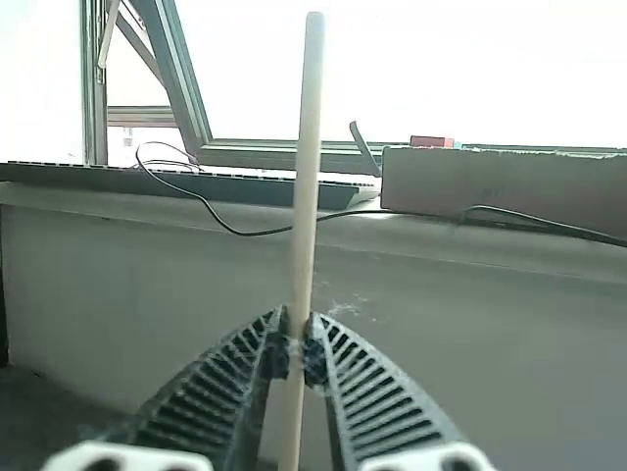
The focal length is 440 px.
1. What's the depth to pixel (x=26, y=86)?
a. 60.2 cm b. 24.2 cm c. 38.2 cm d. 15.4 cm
a. 60.2 cm
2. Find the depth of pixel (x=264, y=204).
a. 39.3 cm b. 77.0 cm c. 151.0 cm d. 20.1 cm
a. 39.3 cm
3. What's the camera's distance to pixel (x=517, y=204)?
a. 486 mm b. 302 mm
b. 302 mm
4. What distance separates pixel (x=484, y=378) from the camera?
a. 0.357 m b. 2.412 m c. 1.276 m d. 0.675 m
a. 0.357 m
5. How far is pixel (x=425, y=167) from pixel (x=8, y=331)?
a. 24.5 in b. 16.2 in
a. 24.5 in
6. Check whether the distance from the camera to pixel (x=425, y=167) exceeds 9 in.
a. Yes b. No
a. Yes
